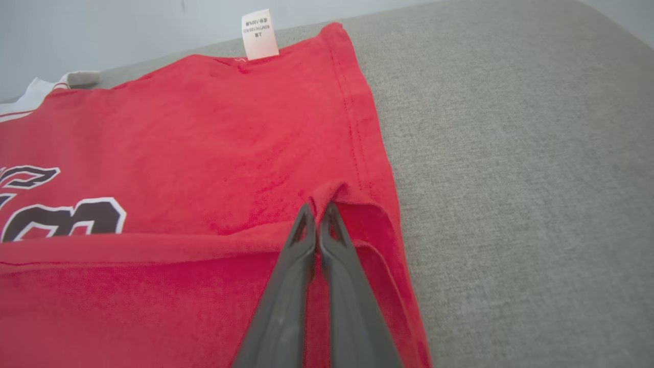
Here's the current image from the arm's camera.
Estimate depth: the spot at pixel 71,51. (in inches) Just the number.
15.1
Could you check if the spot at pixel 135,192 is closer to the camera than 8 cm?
No
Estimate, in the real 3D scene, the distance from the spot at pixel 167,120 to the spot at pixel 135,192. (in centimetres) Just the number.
6.4
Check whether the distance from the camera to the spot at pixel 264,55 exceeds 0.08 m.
Yes
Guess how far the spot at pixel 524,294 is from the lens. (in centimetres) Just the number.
9.8
